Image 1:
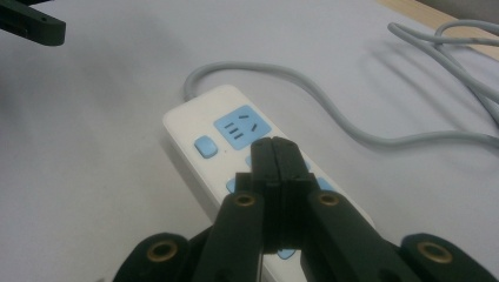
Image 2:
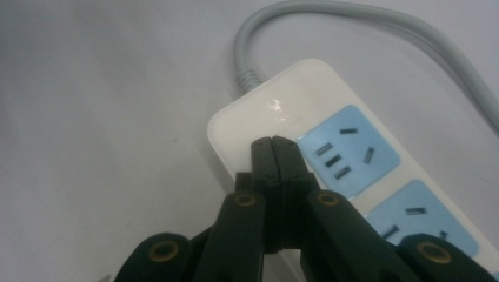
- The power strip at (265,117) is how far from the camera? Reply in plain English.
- Its depth is about 12.1 cm.
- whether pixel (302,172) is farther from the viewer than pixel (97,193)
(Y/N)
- N
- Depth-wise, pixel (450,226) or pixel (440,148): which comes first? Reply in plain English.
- Pixel (450,226), it seems.
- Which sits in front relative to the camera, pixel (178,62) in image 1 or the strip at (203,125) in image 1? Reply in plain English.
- The strip at (203,125) in image 1 is closer.
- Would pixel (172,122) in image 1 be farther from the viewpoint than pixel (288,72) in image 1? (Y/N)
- N
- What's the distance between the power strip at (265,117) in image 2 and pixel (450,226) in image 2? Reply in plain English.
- Around 8.7 cm, point to point.
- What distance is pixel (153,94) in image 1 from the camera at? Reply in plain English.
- About 26.1 cm from the camera.
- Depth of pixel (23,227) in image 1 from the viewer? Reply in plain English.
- Roughly 18.3 cm.
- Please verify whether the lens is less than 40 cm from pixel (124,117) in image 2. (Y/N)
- Y
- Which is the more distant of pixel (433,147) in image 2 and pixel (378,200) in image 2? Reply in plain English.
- The more distant is pixel (433,147) in image 2.
